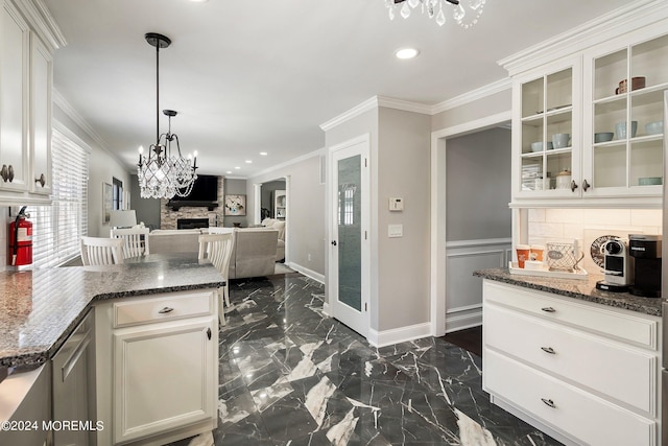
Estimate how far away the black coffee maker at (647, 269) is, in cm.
166.7
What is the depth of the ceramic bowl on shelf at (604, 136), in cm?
197.3
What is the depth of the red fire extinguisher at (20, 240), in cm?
211.7
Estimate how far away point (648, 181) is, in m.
1.781
